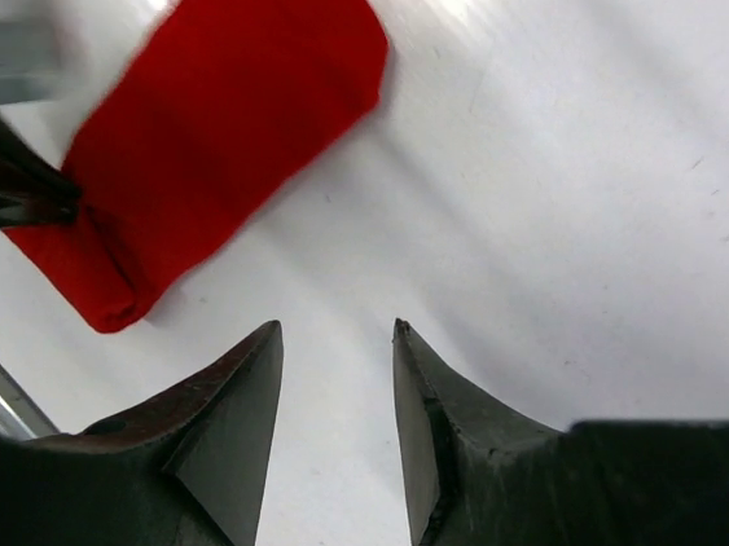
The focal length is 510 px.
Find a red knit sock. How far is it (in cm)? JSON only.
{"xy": [263, 66], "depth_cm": 19.7}
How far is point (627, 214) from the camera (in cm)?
18.0
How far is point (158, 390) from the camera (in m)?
0.263
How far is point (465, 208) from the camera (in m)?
0.196
